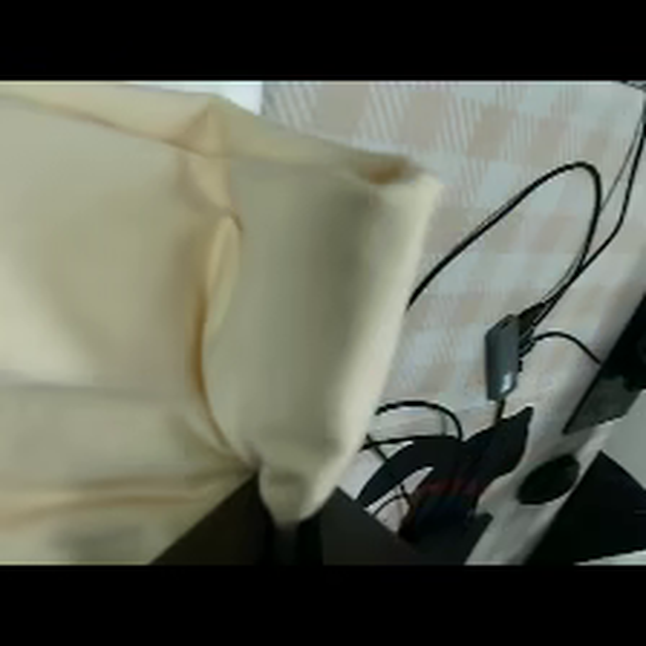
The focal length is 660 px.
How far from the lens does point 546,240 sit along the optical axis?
0.472m

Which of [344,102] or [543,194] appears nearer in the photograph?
[344,102]

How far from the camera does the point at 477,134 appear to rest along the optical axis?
374mm

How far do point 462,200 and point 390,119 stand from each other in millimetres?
85

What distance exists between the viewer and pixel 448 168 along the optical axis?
1.225 feet

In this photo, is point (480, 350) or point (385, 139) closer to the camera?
point (385, 139)

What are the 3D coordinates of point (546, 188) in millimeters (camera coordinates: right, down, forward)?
(177, -114, 440)

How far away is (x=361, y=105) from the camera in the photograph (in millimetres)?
317

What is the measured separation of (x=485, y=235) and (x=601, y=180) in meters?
0.121

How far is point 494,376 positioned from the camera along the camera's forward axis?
51.2cm

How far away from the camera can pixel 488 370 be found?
20.12 inches

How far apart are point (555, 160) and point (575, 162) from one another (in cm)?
2.8

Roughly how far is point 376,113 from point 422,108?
32 millimetres

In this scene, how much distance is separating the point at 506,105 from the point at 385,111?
0.310 feet

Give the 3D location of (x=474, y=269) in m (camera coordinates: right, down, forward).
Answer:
(0.128, -0.060, 0.435)

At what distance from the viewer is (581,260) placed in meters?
0.513

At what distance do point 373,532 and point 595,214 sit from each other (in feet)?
1.415

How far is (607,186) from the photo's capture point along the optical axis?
0.486 metres

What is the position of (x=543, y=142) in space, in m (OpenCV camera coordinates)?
(0.164, -0.136, 0.414)

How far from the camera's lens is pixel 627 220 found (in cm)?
52.9
